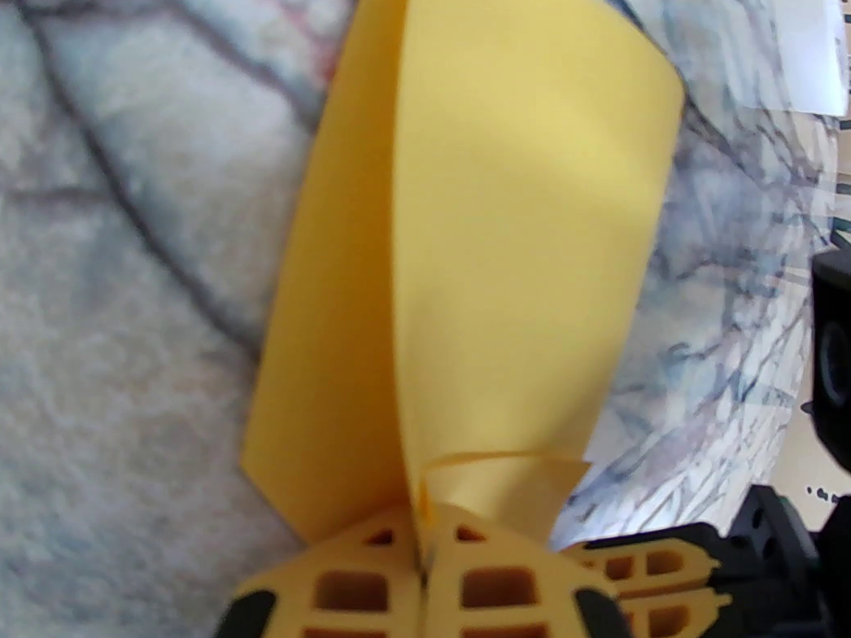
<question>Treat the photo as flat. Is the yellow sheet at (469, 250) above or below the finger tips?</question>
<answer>above</answer>
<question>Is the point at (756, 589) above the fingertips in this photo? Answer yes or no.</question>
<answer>no</answer>
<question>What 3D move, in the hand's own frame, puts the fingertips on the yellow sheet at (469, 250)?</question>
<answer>0.014 metres to the right, then 0.041 metres up, then 0.023 metres forward</answer>
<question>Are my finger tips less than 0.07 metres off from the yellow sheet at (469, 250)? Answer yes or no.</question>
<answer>yes</answer>
